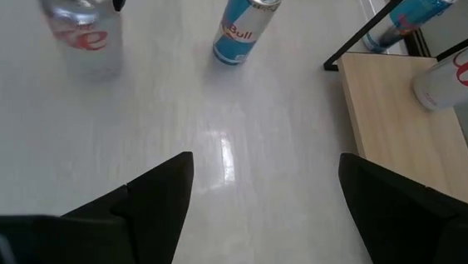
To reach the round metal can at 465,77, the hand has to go right.
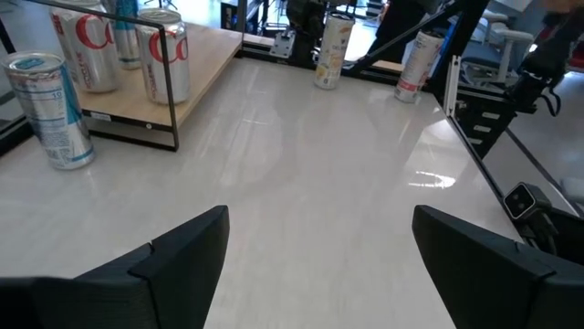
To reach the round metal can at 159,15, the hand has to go left.
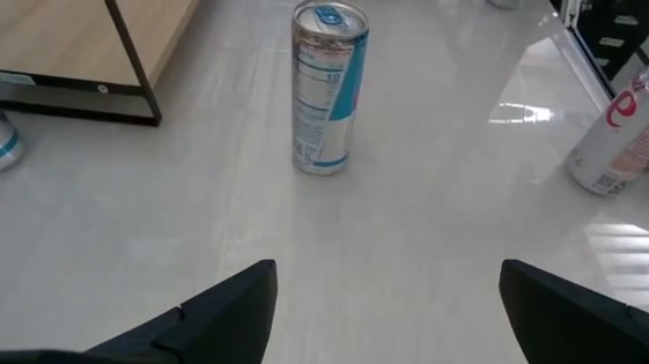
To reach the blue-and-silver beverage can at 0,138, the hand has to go left.
